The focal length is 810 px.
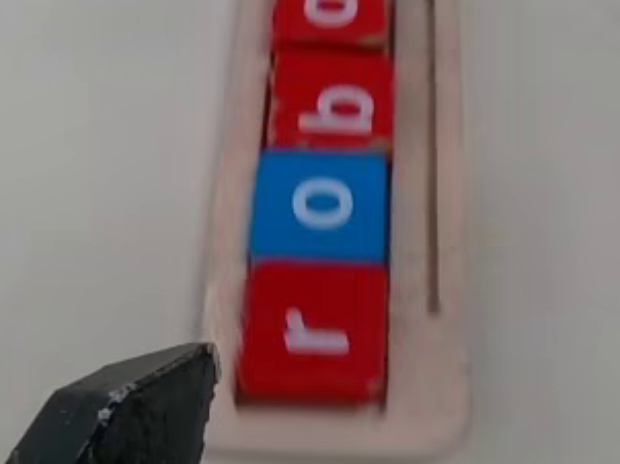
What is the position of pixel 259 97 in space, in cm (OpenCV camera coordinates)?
(-1.2, -3.5, 21.9)

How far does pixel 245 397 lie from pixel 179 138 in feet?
0.25

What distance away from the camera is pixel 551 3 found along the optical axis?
23.5 centimetres

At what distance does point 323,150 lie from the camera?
201 mm

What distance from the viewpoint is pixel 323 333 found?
175mm

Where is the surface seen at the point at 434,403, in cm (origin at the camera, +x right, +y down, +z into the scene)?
(2.7, 3.7, 17.3)

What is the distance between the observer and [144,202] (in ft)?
0.68

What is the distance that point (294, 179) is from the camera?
0.644 feet

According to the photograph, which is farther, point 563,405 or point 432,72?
point 432,72

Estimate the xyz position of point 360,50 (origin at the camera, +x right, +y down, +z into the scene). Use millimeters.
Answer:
(14, -48, 219)

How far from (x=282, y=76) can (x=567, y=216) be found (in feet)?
0.26

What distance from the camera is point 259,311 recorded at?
17.8 centimetres

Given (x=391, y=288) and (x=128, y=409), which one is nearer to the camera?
(x=128, y=409)

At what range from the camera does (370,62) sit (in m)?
0.21

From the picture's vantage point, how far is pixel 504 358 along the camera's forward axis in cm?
18.0

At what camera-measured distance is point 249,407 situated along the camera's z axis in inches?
6.84

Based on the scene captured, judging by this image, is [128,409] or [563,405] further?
[563,405]

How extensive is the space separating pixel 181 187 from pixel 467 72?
0.08 metres

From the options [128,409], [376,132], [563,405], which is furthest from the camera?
[376,132]

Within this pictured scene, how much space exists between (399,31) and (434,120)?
3.1 cm

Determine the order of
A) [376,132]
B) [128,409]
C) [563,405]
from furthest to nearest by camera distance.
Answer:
[376,132]
[563,405]
[128,409]

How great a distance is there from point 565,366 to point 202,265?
0.09 m

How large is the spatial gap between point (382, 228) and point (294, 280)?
0.079ft
